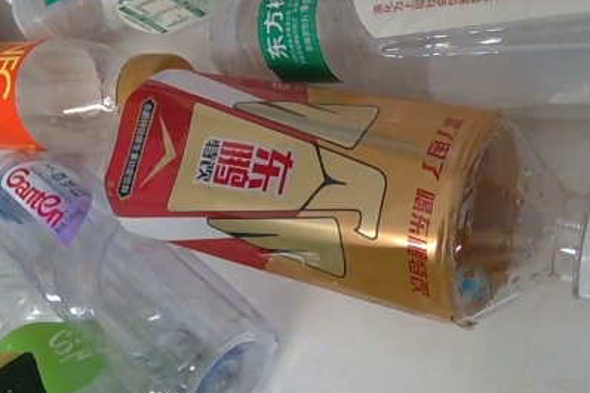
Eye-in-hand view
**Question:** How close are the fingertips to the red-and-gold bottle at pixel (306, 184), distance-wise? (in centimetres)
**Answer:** Around 8.4 centimetres to the red-and-gold bottle at pixel (306, 184).

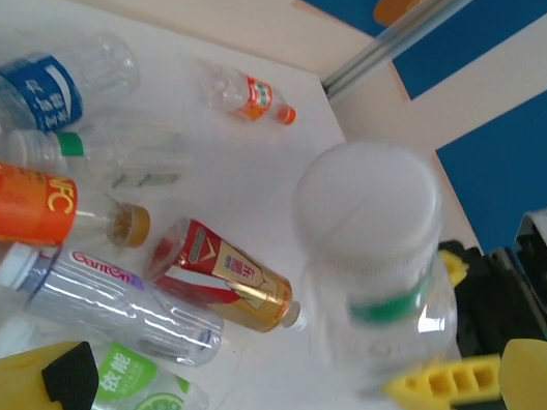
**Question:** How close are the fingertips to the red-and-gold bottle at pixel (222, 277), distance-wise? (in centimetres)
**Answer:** Around 29.2 centimetres to the red-and-gold bottle at pixel (222, 277).

